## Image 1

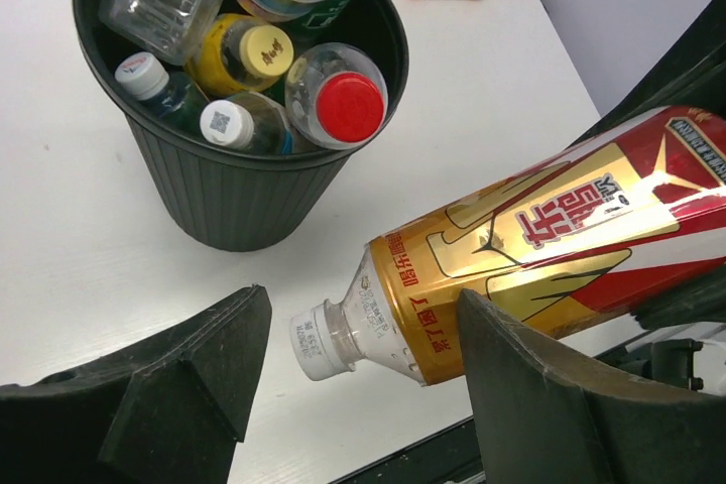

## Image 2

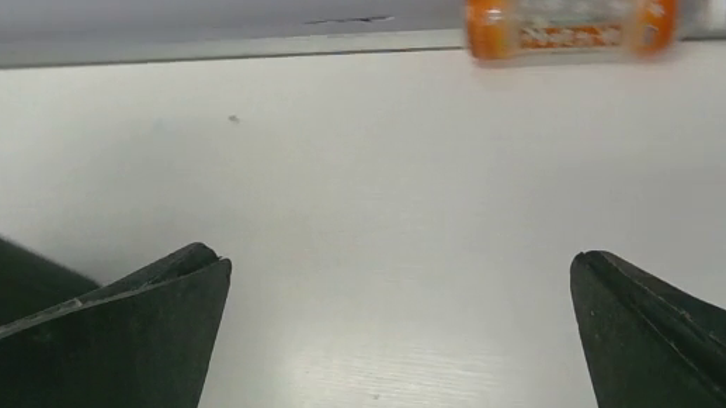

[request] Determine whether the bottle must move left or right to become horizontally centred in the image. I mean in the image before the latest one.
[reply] Left
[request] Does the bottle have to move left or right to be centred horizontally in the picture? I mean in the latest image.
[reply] Left
